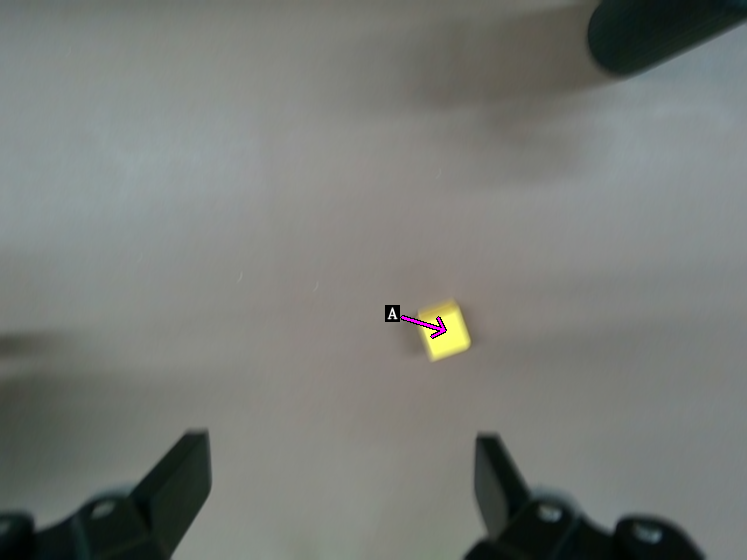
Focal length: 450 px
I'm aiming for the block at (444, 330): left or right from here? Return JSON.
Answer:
{"answer": "right"}
